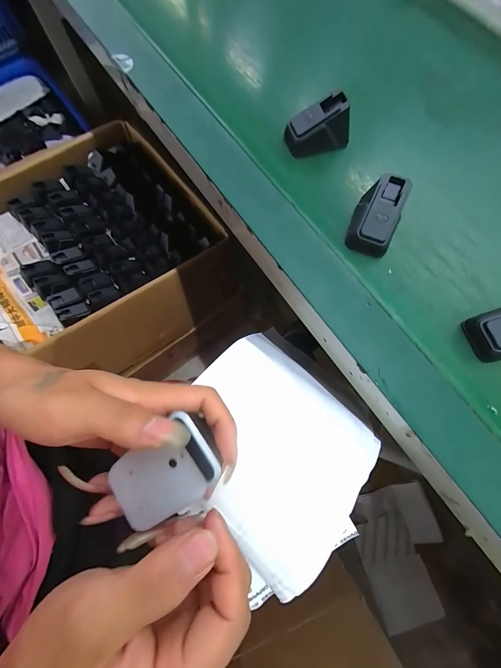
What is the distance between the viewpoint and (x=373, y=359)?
23.6cm

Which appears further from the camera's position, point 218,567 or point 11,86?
point 11,86

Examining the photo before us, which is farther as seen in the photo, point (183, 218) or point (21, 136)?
point (21, 136)

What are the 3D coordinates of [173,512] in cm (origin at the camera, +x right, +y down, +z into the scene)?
(-4.3, 10.0, 14.8)

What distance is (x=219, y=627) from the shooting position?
0.384ft

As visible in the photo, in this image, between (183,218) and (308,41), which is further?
(308,41)

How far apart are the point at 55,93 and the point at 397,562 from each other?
195.8 centimetres

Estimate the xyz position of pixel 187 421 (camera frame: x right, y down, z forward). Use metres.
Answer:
(-0.035, 0.049, 0.148)

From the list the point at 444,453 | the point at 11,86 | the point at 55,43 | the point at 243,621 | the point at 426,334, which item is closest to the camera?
the point at 243,621

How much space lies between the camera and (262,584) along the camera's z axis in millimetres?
226

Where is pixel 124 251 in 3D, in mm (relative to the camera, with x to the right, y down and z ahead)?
(-294, -192, 618)

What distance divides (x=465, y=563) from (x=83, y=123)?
6.164ft

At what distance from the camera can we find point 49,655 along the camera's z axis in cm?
11.0

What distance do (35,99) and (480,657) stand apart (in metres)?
2.146

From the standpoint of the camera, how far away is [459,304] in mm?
250

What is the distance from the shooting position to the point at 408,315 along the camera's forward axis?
249 millimetres

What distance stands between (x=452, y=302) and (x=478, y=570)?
0.966 m

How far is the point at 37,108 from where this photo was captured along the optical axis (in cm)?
93.3

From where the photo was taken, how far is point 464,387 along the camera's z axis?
23.3 cm

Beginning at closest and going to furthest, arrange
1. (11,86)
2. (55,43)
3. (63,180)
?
1. (63,180)
2. (55,43)
3. (11,86)

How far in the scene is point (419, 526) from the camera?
0.824 meters

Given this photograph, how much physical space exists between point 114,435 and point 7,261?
0.707 metres

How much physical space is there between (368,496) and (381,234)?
2.821 feet
